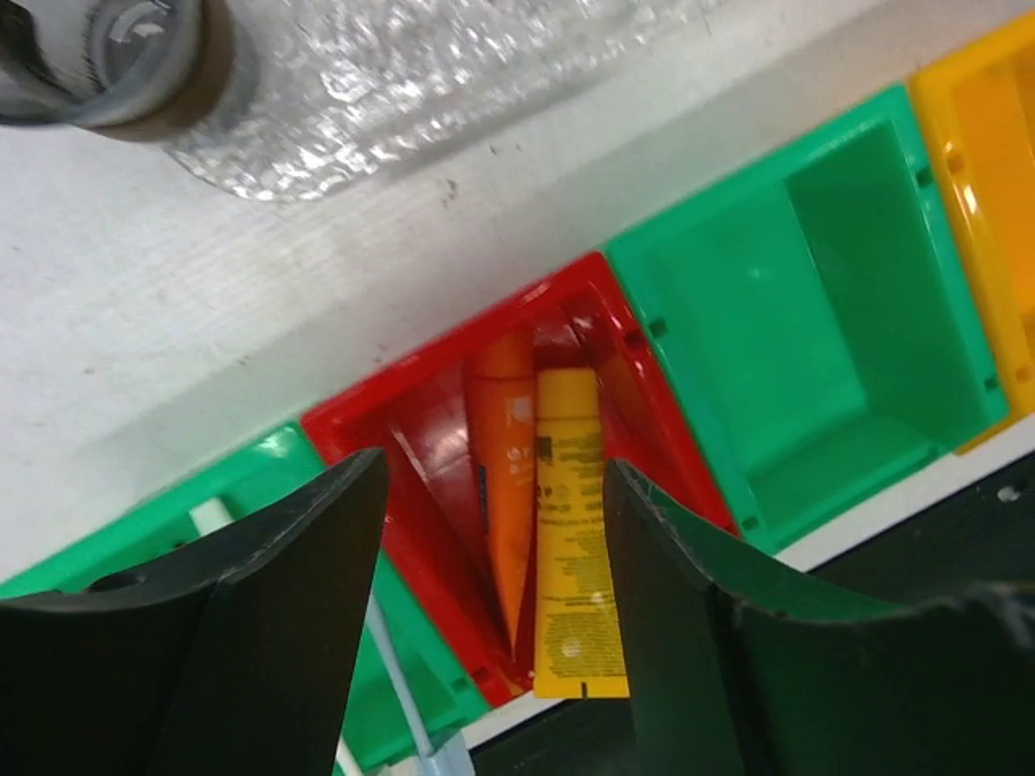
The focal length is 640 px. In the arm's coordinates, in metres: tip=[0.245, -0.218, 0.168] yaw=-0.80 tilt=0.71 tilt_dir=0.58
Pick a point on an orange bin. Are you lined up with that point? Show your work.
Orange bin: at (975, 96)
Spot straight below the gripper: (458, 374)
Gap right in the image ≈ 0.247 m
Gap up in the image ≈ 0.128 m
Image right, in the arm's axes = (cos(yaw), sin(yaw)) = (cos(-0.80), sin(-0.80)) = (0.697, -0.717)
Image up, in the arm's axes = (-sin(yaw), cos(yaw)) = (0.717, 0.697)
Move = gap right × image right + gap up × image up = 0.247 × (0.697, -0.717) + 0.128 × (0.717, 0.697) = (0.264, -0.088) m
Goal = tip + move = (0.245, -0.218) + (0.264, -0.088) = (0.509, -0.306) m
Length of the move = √(0.264² + (-0.088)²) = 0.278 m
Lined up (within 0.02 m)? 0.278 ≥ 0.02, so no
